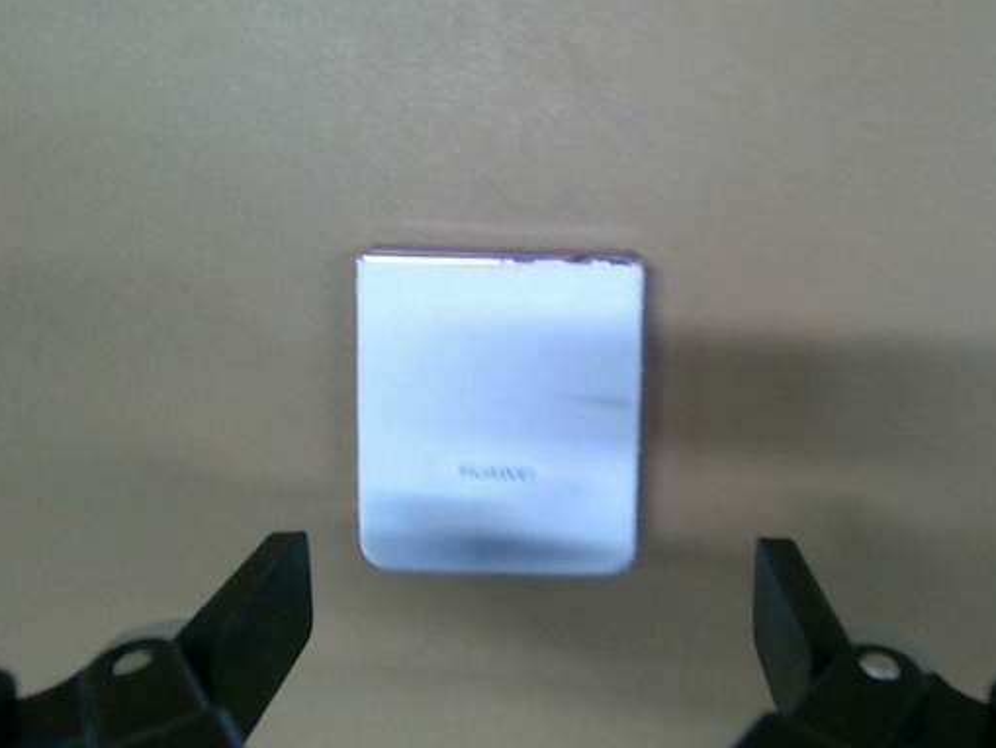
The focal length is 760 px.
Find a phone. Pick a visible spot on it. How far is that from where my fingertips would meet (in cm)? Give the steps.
Where the fingertips would meet: at (540, 557), depth ≈ 16.4 cm
Phone: at (499, 357), depth ≈ 19.8 cm
Forward = object depth - fingertip depth = 19.8 - 16.4 = 3.4 cm
Right of the fingertips ≈ -1.3 cm
Down from the fingertips ≈ -4.0 cm
Distance = √(forward² + right² + down²) = √(3.4² + (-1.3)² + (-4.0)²) = 5.4 cm
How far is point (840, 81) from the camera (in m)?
0.202
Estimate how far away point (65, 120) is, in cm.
21.2
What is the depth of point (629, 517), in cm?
20.1
